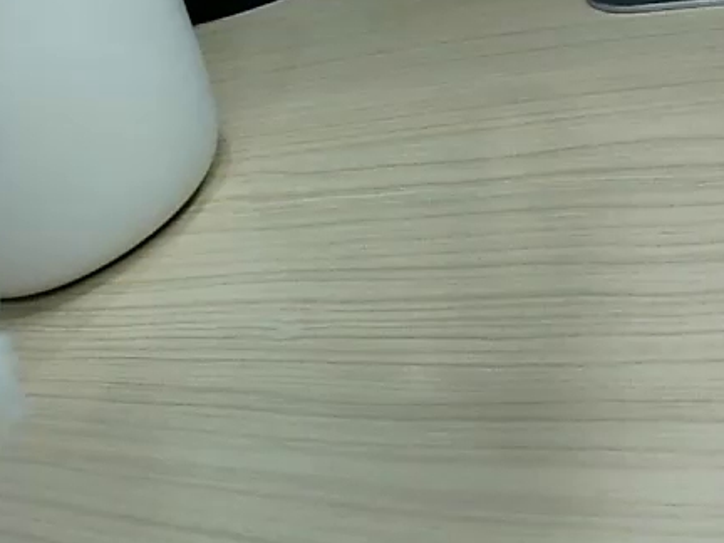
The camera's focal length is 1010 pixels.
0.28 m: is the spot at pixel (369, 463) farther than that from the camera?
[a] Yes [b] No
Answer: b
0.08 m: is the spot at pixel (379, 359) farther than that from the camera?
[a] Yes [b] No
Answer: a
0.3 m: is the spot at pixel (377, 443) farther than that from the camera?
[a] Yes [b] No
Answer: b
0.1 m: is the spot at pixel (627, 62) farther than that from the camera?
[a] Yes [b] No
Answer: a
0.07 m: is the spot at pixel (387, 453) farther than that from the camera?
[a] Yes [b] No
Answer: a
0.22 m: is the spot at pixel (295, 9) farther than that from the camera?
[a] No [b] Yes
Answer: b
